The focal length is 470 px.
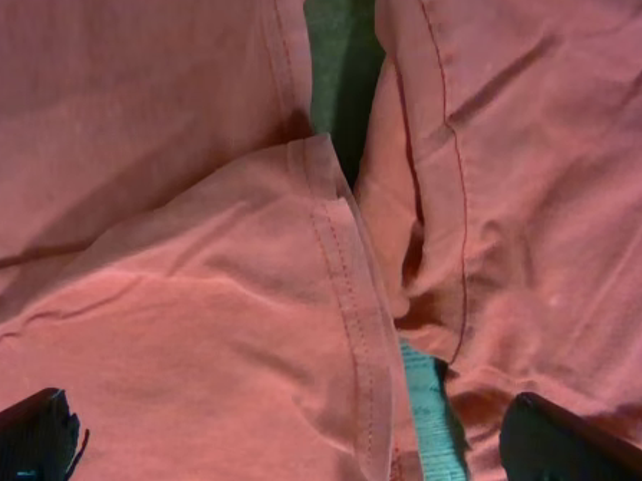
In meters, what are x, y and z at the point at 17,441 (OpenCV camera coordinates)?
(-0.050, 0.033, 0.072)

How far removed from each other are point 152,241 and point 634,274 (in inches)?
7.20

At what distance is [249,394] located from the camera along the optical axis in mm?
194

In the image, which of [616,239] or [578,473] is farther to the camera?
[616,239]

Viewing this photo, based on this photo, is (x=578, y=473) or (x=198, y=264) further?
(x=198, y=264)

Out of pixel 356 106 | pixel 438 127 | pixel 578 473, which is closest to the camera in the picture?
pixel 578 473

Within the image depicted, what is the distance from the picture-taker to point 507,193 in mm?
175

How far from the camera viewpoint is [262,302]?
0.19 meters

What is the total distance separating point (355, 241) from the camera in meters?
0.17

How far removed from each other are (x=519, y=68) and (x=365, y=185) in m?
0.06

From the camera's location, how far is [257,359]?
191mm

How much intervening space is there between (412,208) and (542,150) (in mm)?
52

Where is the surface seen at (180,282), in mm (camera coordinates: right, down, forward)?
(-58, 17, 187)

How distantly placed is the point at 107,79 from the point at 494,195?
152mm

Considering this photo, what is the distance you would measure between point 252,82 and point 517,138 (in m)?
0.10

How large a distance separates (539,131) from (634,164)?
0.04 m

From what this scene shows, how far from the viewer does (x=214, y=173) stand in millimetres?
168

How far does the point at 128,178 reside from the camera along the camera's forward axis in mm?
181

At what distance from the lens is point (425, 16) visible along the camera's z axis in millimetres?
146

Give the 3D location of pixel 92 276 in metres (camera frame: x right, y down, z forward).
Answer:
(-0.091, 0.014, 0.179)

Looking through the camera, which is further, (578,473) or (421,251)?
(421,251)

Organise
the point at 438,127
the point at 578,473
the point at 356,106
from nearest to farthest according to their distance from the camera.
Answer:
the point at 578,473
the point at 438,127
the point at 356,106

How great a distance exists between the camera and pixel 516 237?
0.18m
